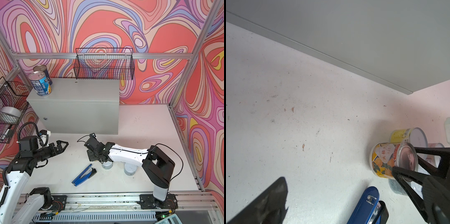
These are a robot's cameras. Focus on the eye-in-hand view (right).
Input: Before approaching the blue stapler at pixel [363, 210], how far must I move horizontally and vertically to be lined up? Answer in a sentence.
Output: The lateral and vertical move bringing the gripper in line with the blue stapler at pixel [363, 210] is 18 mm to the right and 191 mm down.
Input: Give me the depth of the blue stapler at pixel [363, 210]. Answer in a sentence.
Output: The estimated depth of the blue stapler at pixel [363, 210] from the camera is 259 mm.
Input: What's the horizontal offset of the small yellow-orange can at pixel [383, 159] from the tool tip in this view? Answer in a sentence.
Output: The arm's lateral step to align the jaws with the small yellow-orange can at pixel [383, 159] is 57 mm to the right.
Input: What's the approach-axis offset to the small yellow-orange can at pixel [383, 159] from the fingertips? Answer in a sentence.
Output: Counting only the direction the gripper points, the small yellow-orange can at pixel [383, 159] is ahead of the jaw tips by 137 mm.
